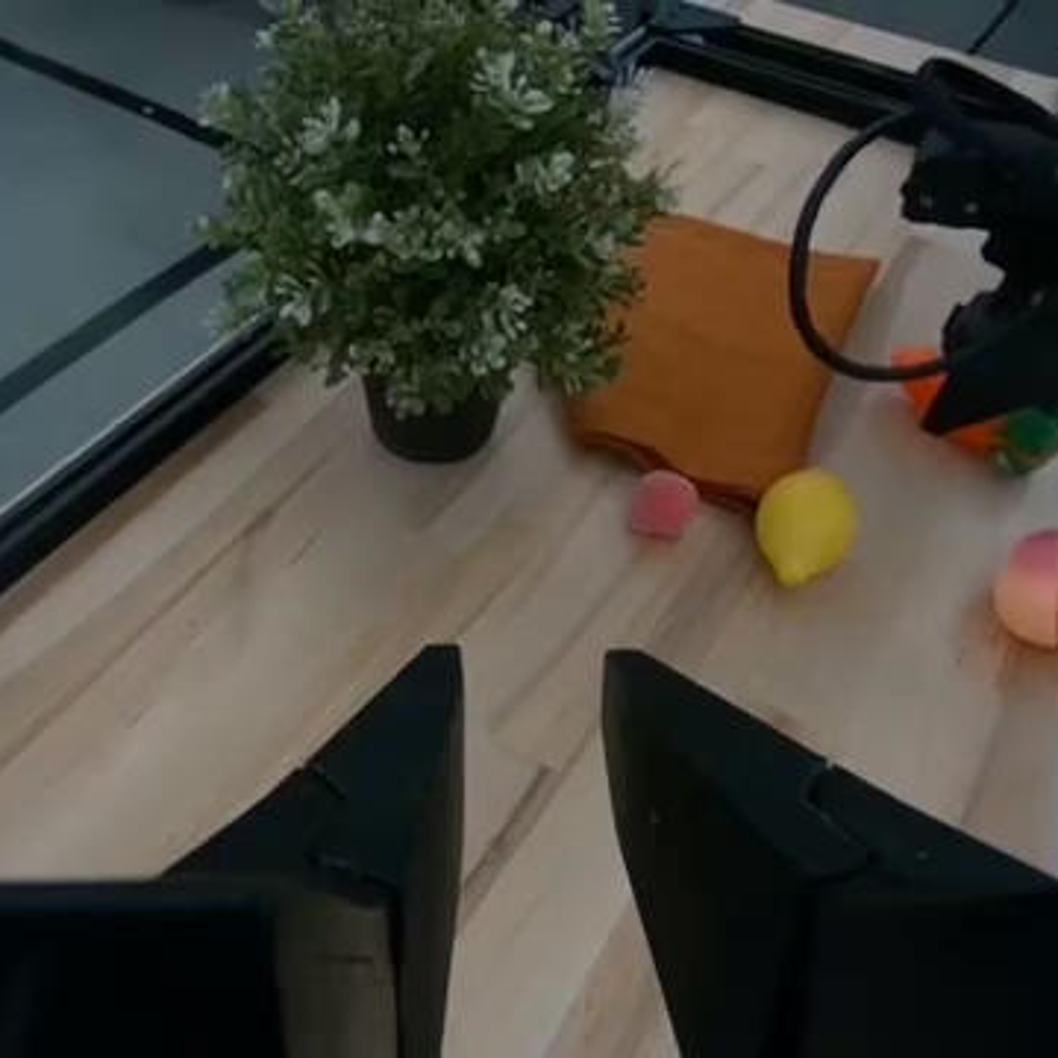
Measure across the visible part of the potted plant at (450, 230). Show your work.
Actual span ≈ 17.8 cm
Edges: (207, 230), (642, 230)
Span in the image = 642 − 207 = 435 px
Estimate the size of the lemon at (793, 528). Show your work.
Actual span ≈ 4.5 cm
Edges: (759, 546), (851, 500)
Span in the image = √((851 − 759)² + (546 − 500)²) = 103 px
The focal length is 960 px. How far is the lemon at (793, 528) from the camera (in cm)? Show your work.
Depth = focal length × actual span ÷ span in the image = 960 × 4.5 ÷ 103 = 41.9 cm
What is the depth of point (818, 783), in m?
0.072
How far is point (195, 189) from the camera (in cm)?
224.2
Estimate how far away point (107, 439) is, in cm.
47.2
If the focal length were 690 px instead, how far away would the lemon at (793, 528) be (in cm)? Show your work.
Depth = focal length × actual span ÷ span in the image = 690 × 4.5 ÷ 103 = 30.1 cm
